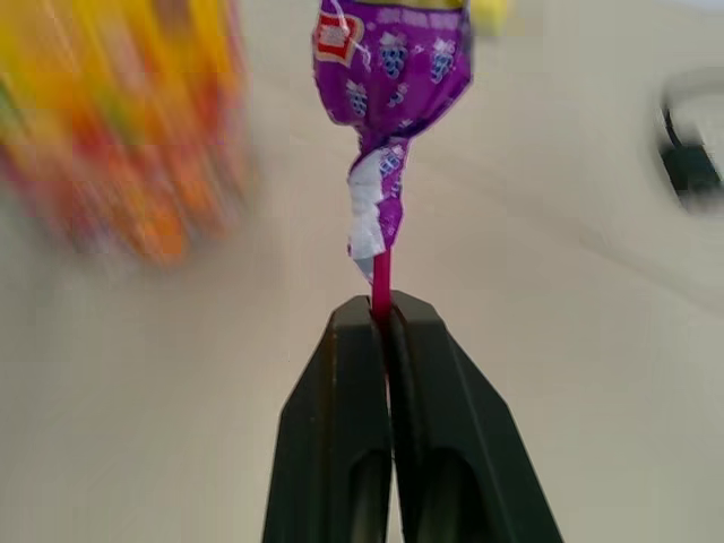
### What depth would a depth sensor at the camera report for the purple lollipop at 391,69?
Roughly 9.0 centimeters

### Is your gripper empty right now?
No, my gripper is holding something by a thin stick.

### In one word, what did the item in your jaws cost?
Unknown

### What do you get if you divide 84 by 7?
84 divided by 7 is 12.

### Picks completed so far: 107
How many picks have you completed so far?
I have completed 107 picks so far.

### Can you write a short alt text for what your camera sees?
A dark two-fingered gripper holds a purple-wrapped lollipop above a pale surface, with a blurry colorful bunch at the upper left.

